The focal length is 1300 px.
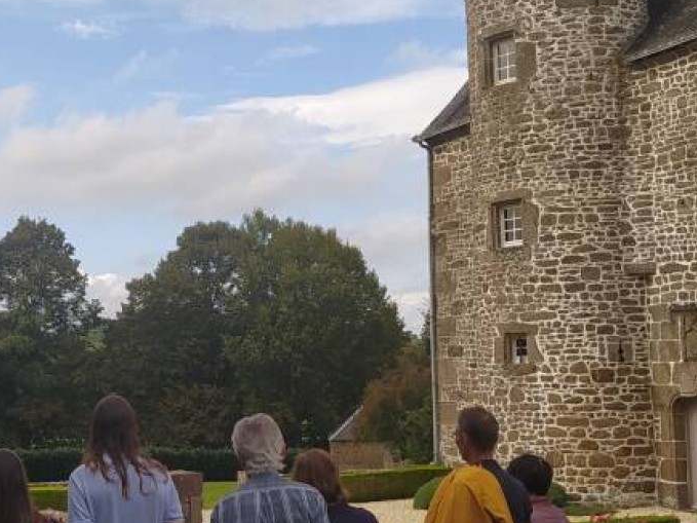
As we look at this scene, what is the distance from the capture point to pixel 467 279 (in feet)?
69.4

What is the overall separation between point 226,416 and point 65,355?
636 cm

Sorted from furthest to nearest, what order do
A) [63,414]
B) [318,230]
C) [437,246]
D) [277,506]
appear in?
[318,230] > [63,414] > [437,246] > [277,506]

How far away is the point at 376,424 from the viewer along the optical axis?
36588 mm

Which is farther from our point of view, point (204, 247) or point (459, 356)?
point (204, 247)

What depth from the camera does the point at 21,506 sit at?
4832 mm

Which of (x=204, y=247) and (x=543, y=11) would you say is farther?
(x=204, y=247)

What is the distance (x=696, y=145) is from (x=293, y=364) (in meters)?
32.2

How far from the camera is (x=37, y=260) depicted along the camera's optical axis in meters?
48.1

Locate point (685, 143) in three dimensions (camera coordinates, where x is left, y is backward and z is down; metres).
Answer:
(-4.62, -18.50, -1.63)

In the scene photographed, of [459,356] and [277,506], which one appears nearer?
[277,506]

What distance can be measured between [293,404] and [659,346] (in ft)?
103

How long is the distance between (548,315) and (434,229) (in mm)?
4048

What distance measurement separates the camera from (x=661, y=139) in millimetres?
18971

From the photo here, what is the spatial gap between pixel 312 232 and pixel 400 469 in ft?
99.7

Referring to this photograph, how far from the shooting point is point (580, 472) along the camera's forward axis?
62.7ft

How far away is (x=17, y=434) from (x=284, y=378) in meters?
10.5

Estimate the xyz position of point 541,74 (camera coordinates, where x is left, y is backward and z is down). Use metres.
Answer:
(-2.85, -19.73, -2.78)

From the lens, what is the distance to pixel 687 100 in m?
18.5

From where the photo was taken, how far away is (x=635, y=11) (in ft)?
65.4

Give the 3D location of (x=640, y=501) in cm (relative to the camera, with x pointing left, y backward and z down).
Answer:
(-412, -1901, 342)

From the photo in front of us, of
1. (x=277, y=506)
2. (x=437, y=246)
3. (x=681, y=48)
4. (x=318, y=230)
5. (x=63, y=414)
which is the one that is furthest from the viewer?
(x=318, y=230)

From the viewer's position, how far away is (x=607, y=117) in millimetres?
19553
